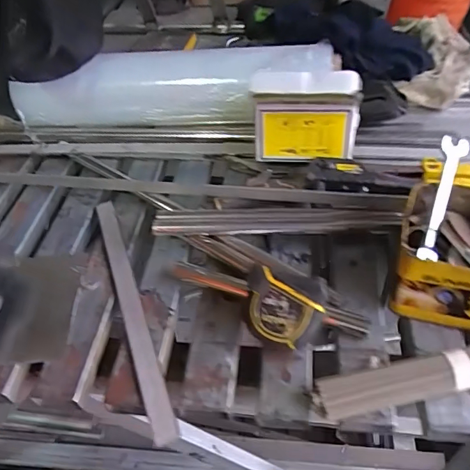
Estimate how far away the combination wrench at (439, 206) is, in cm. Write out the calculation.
Edges: (460, 138), (432, 261)
True size parallel to the image plane: about 13.2 cm
Apparent size = sqrt((460 - 432)^2 + (261 - 138)^2) = 126 px
Focal length: about 440 px
Depth = focal length * true size / apparent size = 440 * 13.2 / 126 = 46.1 cm
